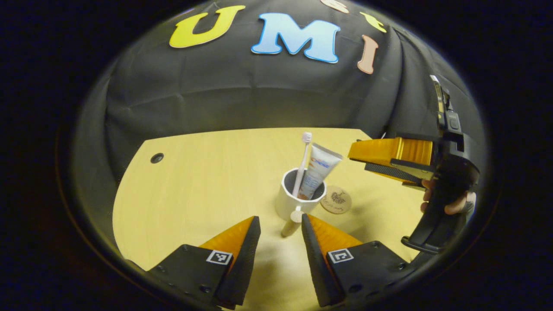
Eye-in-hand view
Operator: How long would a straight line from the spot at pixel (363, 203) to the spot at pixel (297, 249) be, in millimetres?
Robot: 255 mm.
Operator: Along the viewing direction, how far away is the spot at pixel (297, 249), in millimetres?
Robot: 225 mm.
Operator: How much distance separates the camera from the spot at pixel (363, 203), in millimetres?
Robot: 335 mm.
